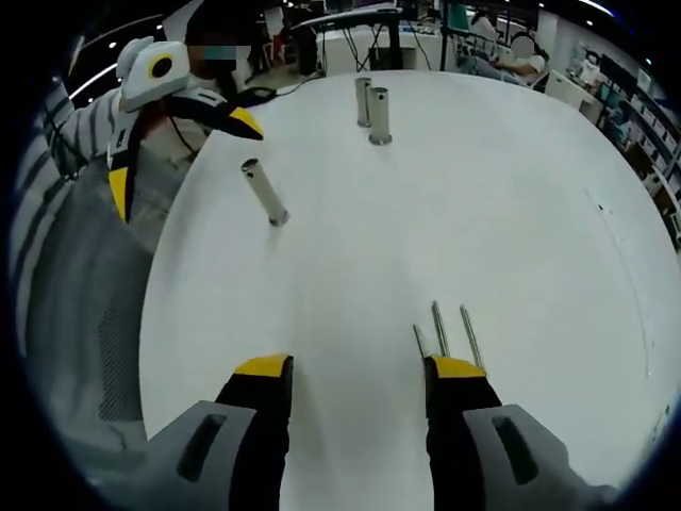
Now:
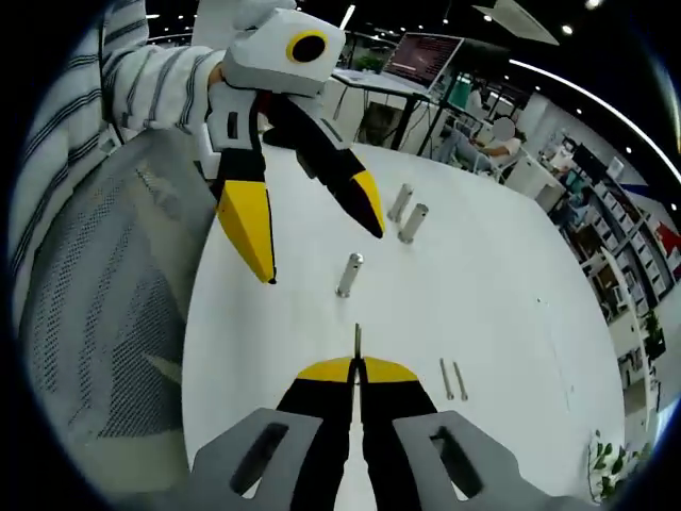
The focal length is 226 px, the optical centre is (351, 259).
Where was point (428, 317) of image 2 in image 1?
[410, 233]
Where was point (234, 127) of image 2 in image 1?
moved
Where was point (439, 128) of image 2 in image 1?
[453, 57]
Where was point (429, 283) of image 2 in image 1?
[415, 186]
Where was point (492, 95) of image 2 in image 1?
[500, 20]
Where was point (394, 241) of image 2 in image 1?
[365, 145]
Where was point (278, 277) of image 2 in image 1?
[217, 222]
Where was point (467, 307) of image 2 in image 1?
[486, 213]
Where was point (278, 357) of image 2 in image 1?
[202, 309]
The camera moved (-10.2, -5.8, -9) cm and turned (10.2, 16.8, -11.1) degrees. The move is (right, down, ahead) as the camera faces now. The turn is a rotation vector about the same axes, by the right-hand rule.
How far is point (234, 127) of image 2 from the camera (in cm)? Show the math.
In image 1: it moved, so can't triangulate
Depth ~ 9.6 cm
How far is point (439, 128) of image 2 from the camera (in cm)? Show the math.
In image 1: (453, 57)
Lens distortion: too large to triangulate
Depth ~ 182.5 cm
